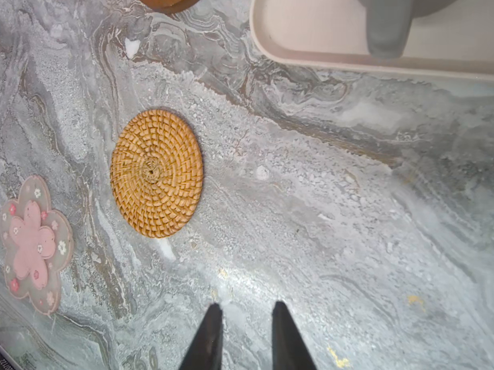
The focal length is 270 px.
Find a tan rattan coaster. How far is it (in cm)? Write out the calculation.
Location: (156, 170)
Edges: (156, 110), (156, 237)
Apparent size = 237 - 110 = 127 px
Real size ≈ 10.7 cm
Distance from the camera = focal length * real size / apparent size = 270 * 10.7 / 127 = 22.7 cm
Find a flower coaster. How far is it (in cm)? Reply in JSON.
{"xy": [35, 231], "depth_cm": 33.0}
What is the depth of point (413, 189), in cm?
16.1
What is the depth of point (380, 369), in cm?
16.8
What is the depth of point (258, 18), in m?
0.20
